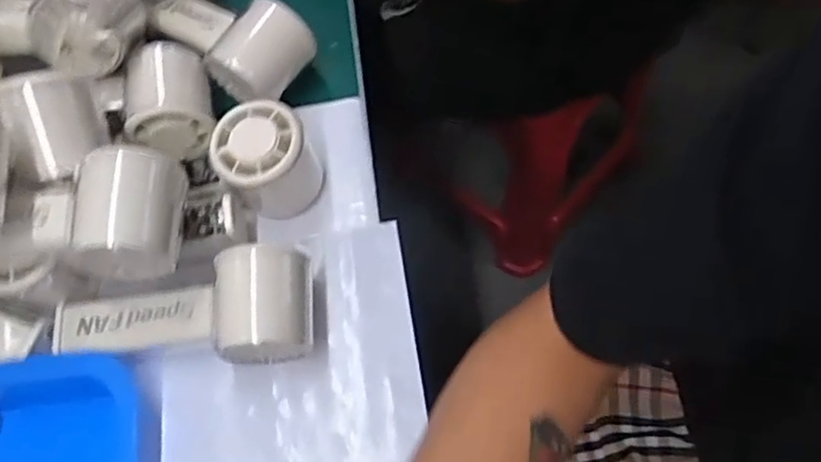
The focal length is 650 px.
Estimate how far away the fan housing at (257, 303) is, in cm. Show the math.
Opposite edges: (262, 243), (262, 363)
Physical span ≈ 6.9 cm
Span in the image = 363 − 243 = 120 px
Depth = focal length × physical span ÷ span in the image = 650 × 6.9 ÷ 120 = 37.4 cm
